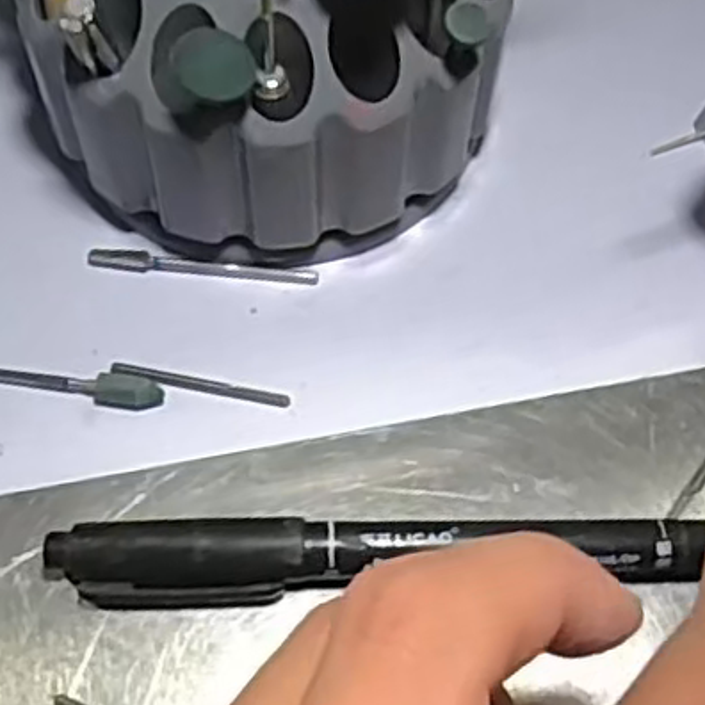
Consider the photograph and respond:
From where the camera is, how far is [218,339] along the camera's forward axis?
0.227 meters

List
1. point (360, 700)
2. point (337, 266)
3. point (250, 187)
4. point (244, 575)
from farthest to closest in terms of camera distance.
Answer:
point (337, 266), point (250, 187), point (244, 575), point (360, 700)

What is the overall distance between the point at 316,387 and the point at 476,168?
7.1cm

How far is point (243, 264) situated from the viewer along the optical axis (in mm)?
236

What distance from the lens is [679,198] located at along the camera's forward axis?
25.1cm

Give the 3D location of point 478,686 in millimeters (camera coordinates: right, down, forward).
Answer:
(14, 38, 123)

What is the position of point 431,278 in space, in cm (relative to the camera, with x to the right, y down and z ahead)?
(1.7, -1.6, 23.8)

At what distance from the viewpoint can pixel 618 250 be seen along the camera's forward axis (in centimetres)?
24.3

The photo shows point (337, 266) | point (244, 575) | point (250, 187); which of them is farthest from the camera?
point (337, 266)

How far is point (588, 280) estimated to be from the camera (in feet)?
0.781

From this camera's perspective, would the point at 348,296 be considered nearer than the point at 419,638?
No

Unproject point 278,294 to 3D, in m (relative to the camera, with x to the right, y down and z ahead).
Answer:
(-0.016, -0.013, 0.234)

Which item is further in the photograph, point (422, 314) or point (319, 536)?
point (422, 314)

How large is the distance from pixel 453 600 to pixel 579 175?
152 mm

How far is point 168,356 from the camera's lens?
0.223 metres

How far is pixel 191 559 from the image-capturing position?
0.192 meters

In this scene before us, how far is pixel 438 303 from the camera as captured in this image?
0.234 meters

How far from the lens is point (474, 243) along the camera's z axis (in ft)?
0.798

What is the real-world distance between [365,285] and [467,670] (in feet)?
0.408

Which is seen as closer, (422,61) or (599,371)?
(422,61)

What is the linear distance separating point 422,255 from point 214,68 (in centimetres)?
7.3
